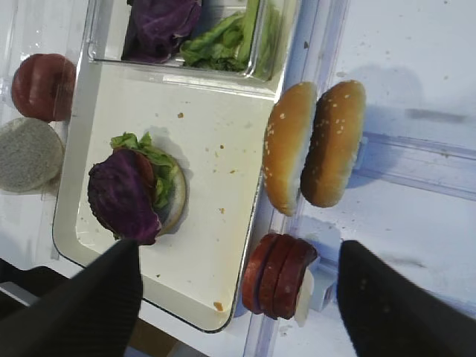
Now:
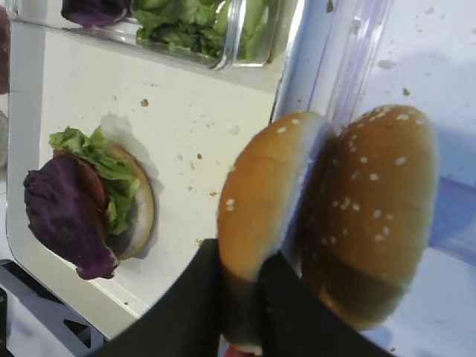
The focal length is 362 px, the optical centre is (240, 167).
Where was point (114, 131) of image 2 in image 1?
[155, 138]
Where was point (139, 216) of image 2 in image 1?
[176, 194]
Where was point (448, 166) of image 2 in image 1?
[382, 128]
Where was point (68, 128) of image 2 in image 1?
[125, 133]
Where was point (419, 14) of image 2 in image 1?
[356, 45]
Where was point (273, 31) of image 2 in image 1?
[272, 59]
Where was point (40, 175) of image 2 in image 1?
[105, 165]
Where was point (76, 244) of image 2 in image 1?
[132, 211]
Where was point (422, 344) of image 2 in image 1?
[380, 248]
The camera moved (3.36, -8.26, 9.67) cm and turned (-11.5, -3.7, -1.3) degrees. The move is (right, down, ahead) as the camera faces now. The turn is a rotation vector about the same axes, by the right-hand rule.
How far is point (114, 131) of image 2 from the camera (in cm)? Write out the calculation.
Match in image 1: (155, 138)
Lens distortion: small
Without the rotation = (155, 138) rotated by (11.5, 3.7, 1.3) degrees = (178, 62)
Parallax in y = 62 - 131 = -69 px
Pixels from centre = 62 - 167 = -105 px
Depth = (focal length * move down - pixels from centre * move ahead) / parallax = (362 * (-8.26) - (-105) * 9.67) / (-69) = (-2990.12 - (-1015.35)) / (-69) = -1974.77 / (-69) = 28.6 cm
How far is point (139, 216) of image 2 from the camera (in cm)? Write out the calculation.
Match in image 1: (176, 194)
Lens distortion: small
Without the rotation = (176, 194) rotated by (11.5, 3.7, 1.3) degrees = (200, 120)
Parallax in y = 120 - 216 = -96 px
Pixels from centre = 120 - 167 = -47 px
Depth = (focal length * move down - pixels from centre * move ahead) / parallax = (362 * (-8.26) - (-47) * 9.67) / (-96) = (-2990.12 - (-454.49)) / (-96) = -2535.63 / (-96) = 26.4 cm
